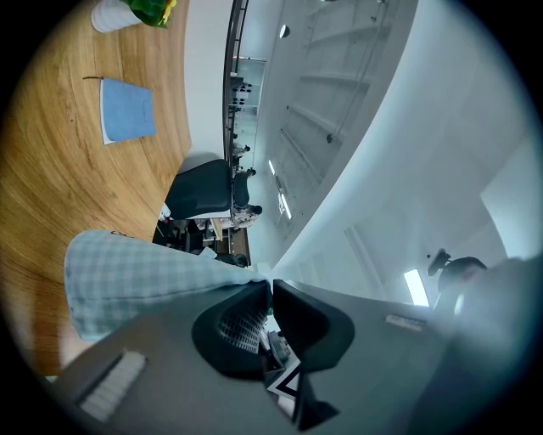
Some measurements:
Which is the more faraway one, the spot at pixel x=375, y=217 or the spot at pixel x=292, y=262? The spot at pixel x=292, y=262 is deeper.
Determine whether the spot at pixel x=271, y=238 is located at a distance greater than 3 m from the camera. Yep
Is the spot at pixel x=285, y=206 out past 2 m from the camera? Yep
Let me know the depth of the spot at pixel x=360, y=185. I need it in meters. Maybe 1.63 m.
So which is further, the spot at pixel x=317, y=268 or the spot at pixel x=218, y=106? The more distant is the spot at pixel x=317, y=268.
